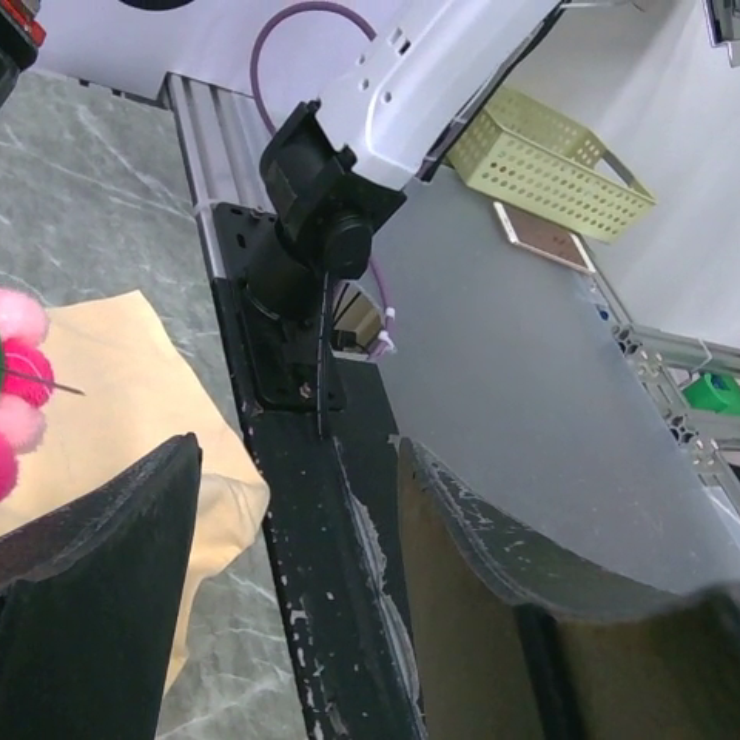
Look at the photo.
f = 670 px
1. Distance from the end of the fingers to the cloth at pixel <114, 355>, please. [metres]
0.293
